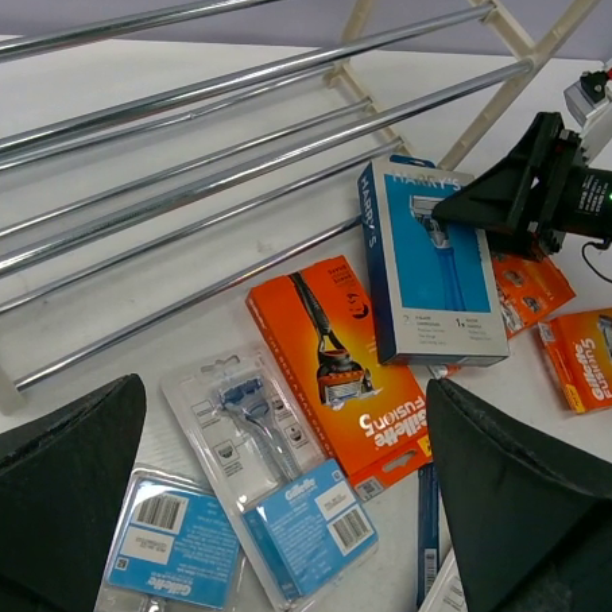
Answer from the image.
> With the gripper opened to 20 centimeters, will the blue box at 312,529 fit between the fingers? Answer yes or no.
yes
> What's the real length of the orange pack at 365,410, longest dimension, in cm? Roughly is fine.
19 centimeters
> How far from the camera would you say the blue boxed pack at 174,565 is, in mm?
356 millimeters
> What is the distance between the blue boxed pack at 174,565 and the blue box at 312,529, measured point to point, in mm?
97 millimeters
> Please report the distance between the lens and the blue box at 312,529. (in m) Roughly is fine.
0.38 meters
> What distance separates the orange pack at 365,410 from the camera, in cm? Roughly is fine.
44 centimeters
